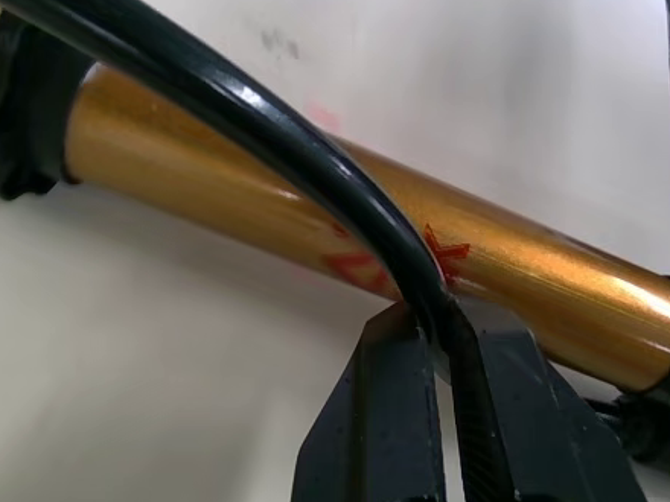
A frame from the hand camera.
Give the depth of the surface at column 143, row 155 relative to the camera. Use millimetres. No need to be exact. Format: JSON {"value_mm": 114}
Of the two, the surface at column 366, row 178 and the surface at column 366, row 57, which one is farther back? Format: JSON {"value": "surface at column 366, row 57"}
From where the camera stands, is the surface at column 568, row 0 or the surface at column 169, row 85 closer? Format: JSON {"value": "surface at column 169, row 85"}
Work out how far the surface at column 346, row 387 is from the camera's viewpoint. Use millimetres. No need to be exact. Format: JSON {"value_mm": 74}
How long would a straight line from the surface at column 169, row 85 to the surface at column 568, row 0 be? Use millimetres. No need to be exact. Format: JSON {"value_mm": 237}
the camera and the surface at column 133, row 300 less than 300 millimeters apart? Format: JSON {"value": true}
